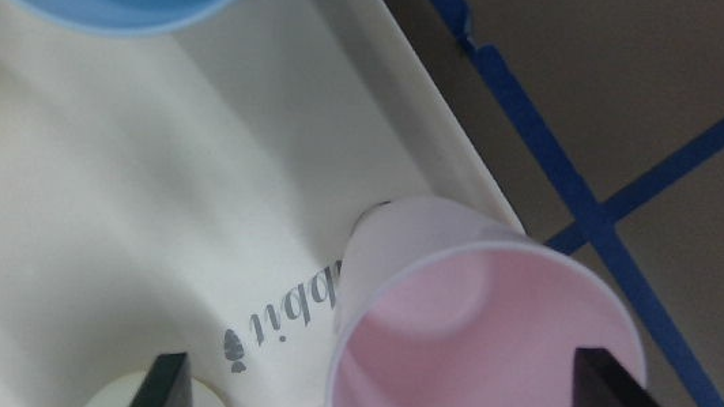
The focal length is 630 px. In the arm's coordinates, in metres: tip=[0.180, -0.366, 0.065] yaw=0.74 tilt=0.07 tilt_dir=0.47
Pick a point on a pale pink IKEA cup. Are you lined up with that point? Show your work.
Pale pink IKEA cup: at (466, 319)
Where the gripper would land: (352, 272)
Gap right in the image ≈ 0.041 m
Gap up in the image ≈ -0.019 m
Image right, in the arm's axes = (cos(yaw), sin(yaw)) = (cos(0.74), sin(0.74)) = (0.738, 0.674)
Image up, in the arm's axes = (-sin(yaw), cos(yaw)) = (-0.674, 0.738)
Move = gap right · image right + gap up · image up = 0.041 · (0.738, 0.674) + (-0.019) · (-0.674, 0.738) = (0.043, 0.014) m
Target = tip + move = (0.180, -0.366) + (0.043, 0.014) = (0.223, -0.352) m
Distance to move = √(0.043² + 0.014²) = 0.045 m
Lined up (within 0.02 m)? 0.045 ≥ 0.02, so no
